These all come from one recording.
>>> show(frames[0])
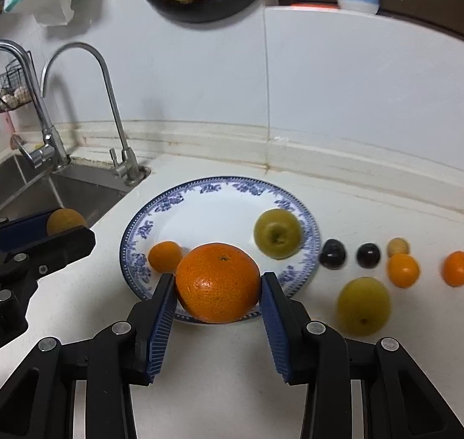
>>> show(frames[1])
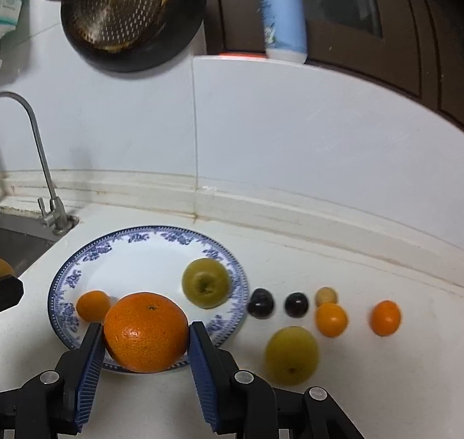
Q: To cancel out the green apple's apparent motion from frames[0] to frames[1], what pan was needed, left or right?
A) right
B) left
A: B
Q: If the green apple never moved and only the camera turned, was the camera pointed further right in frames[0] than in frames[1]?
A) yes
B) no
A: B
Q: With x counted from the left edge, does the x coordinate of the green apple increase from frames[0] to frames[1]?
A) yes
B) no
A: B
